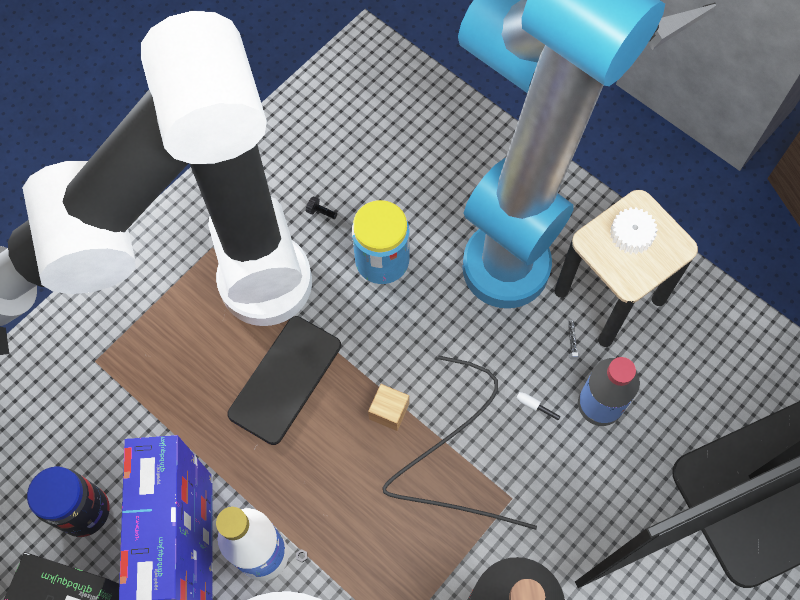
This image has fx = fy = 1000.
**Could you check if point (x=312, y=382) is closer to the camera than 0.6 m?
(A) Yes (B) No**
(B) No

**Estimate how far from the lens the bottle @ (x=609, y=391) is.
(A) 1.15 m (B) 0.70 m**
(A) 1.15 m

**Taking depth into account, what's the distance between the bottle @ (x=609, y=391) and the jar @ (x=68, y=501)?
(A) 1.01 m (B) 0.62 m (C) 0.38 m**
(B) 0.62 m

**How far into the scene is the gear @ (x=633, y=231), counting from the camera?
(A) 0.54 m (B) 0.25 m (C) 1.15 m**
(C) 1.15 m

**Need depth of the jar @ (x=68, y=501) from the camera.
(A) 0.56 m (B) 0.28 m (C) 2.16 m (D) 1.10 m**
(D) 1.10 m

**Determine whether point (x=384, y=263) is positioned farther from the camera than point (x=674, y=73).
(A) No (B) Yes**
(A) No

**Based on this photo, what's the distance between point (x=312, y=382) and the gear @ (x=633, y=231)?
(A) 0.85 m (B) 0.44 m**
(B) 0.44 m

**Point (x=293, y=160) vs point (x=205, y=533): is the first one farther from the camera?
(A) Yes (B) No**
(A) Yes

